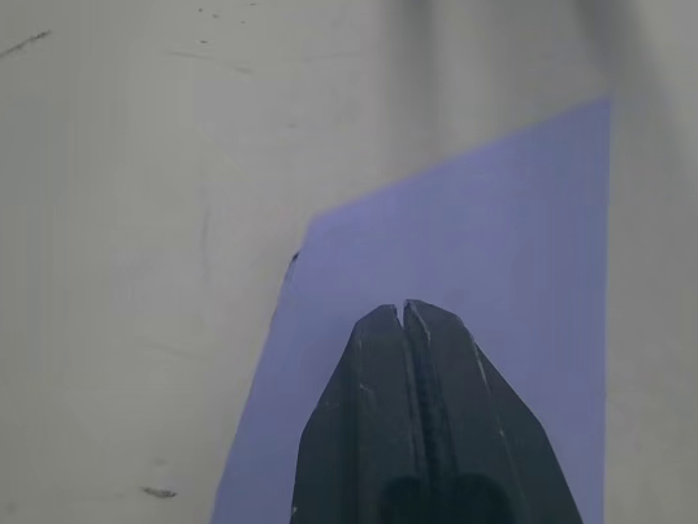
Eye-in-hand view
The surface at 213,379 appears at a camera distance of 4 inches.
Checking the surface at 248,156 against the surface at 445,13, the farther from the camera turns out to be the surface at 445,13.
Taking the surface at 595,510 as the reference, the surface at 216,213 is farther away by 1 inch.
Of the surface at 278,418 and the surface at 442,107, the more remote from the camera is the surface at 442,107.
